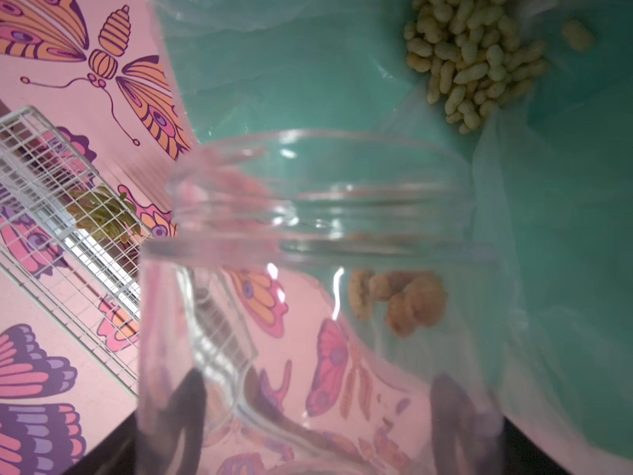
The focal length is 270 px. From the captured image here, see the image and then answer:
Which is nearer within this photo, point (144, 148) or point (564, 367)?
point (564, 367)

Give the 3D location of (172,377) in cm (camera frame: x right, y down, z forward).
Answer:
(-4.4, 4.0, 8.2)

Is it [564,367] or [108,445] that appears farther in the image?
[564,367]

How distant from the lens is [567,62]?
213 mm

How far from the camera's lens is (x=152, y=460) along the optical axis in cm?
6.7

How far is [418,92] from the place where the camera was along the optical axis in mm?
273

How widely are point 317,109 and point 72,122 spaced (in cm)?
37.2

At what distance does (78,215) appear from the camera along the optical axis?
10.01 inches

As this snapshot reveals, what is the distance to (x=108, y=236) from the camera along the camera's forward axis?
27.1 cm

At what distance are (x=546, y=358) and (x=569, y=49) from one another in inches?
9.40

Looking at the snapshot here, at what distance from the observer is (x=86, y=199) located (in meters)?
0.251

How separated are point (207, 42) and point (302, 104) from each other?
0.090 meters

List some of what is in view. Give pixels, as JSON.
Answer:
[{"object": "clear round plastic jar", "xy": [320, 263]}]

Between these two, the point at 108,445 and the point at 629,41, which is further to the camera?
the point at 629,41

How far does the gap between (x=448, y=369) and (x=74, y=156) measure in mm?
488

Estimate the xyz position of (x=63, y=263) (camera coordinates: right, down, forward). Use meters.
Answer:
(-0.334, 0.032, 0.353)

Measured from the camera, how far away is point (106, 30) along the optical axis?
0.385 metres

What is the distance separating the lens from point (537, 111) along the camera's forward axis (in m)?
0.245
